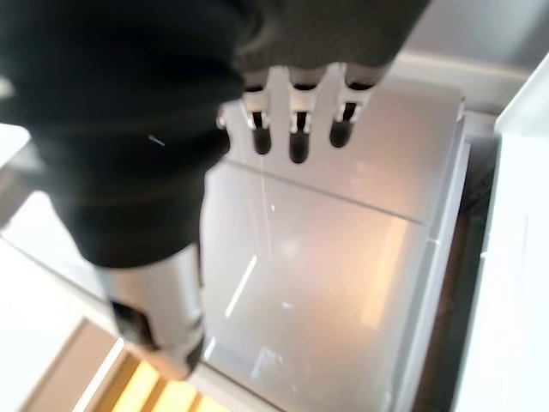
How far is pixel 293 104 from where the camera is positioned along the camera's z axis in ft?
0.531

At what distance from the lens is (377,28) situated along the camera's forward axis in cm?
7.1

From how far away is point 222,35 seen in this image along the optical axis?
5.2 centimetres

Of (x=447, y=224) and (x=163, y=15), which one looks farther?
(x=447, y=224)

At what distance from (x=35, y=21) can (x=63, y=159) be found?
23mm

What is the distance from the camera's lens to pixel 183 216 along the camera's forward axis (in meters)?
0.068

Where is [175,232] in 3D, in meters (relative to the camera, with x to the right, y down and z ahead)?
(-0.022, 0.003, 0.068)

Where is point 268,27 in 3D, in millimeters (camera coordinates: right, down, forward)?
(1, -45, 64)

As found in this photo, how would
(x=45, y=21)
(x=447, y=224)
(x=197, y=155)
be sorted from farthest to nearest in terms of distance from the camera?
(x=447, y=224), (x=197, y=155), (x=45, y=21)

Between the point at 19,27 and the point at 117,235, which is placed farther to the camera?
the point at 117,235

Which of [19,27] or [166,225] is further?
[166,225]

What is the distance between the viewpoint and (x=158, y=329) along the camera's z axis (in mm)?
78

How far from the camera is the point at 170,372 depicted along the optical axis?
89 millimetres

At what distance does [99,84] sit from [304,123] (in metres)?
0.141

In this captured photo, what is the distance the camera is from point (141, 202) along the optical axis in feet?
0.199

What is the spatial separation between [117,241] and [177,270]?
17 millimetres

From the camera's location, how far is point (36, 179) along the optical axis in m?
0.056

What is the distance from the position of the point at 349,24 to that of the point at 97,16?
0.187ft

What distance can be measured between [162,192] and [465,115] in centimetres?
79.3

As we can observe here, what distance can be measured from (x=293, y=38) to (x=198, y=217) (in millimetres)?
52

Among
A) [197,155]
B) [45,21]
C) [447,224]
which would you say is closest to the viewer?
[45,21]

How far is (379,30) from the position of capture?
7.1 cm

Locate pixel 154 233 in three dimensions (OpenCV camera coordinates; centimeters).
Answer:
(-2.6, 0.3, 6.6)
